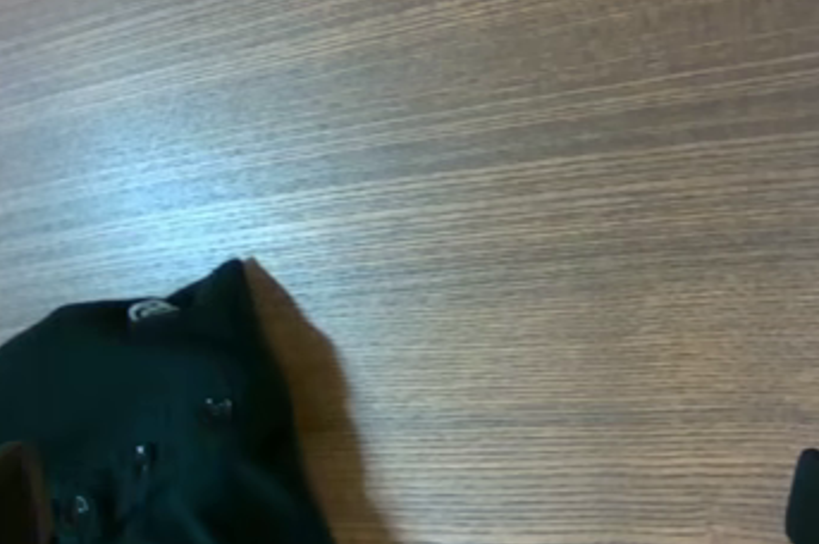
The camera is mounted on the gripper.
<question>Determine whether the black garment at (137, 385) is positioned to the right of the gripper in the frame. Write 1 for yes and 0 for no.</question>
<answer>0</answer>
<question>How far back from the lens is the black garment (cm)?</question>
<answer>about 30.6 cm</answer>
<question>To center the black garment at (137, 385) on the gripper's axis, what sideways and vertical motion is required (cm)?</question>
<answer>11.9 cm left, 12.3 cm down</answer>
